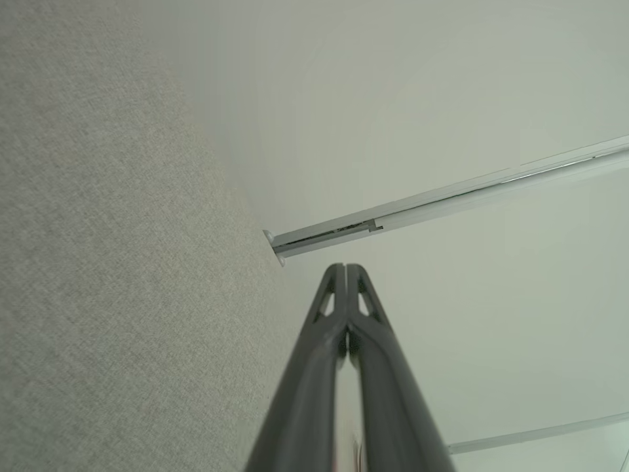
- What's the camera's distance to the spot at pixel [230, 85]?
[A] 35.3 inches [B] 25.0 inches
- B
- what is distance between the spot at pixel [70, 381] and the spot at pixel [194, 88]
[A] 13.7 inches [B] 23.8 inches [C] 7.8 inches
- B
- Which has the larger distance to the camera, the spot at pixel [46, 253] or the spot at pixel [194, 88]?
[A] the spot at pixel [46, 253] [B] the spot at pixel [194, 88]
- B
